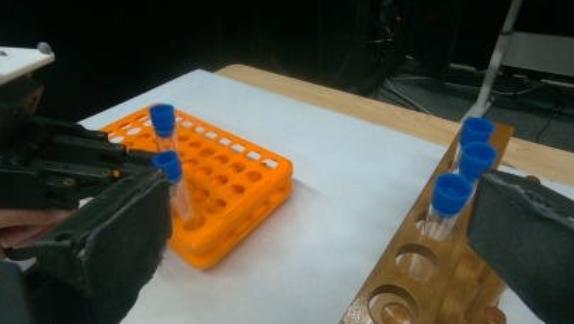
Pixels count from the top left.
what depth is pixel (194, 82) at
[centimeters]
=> 58.5 centimeters
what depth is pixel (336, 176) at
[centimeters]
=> 34.5 centimeters
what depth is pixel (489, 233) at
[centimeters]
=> 8.0 centimeters
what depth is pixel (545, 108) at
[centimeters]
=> 151.9 centimeters
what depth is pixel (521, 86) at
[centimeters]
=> 167.7 centimeters
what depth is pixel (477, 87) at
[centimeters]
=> 175.6 centimeters
